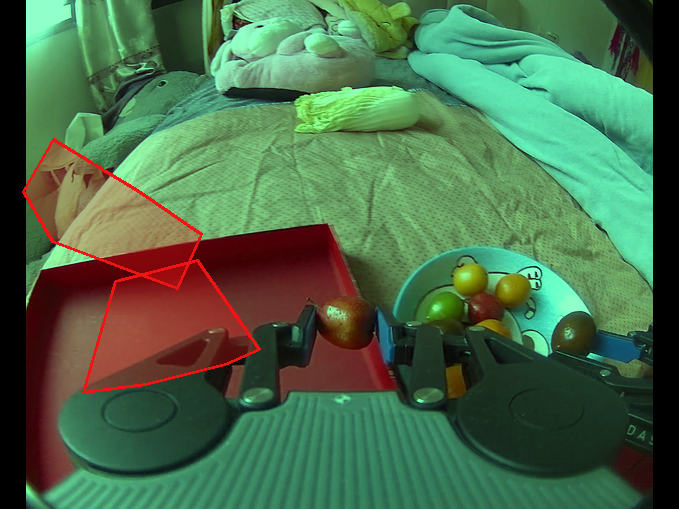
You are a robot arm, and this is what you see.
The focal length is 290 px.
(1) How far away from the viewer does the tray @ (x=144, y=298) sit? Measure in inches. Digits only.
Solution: 8.6
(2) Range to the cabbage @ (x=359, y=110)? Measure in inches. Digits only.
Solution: 17.1
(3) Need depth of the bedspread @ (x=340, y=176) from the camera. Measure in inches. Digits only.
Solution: 14.5
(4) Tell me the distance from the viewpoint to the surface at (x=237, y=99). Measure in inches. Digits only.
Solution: 22.0
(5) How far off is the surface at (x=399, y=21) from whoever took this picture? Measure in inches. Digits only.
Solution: 36.9
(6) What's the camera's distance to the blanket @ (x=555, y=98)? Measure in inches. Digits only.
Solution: 16.6
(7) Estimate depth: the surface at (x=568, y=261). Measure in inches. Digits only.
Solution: 10.7
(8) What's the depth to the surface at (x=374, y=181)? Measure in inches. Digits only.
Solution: 14.4
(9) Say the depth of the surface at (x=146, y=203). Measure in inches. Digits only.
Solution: 12.3
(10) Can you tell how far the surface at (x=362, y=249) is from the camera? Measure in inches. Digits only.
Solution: 11.2
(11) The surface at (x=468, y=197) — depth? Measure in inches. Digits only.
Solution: 13.7
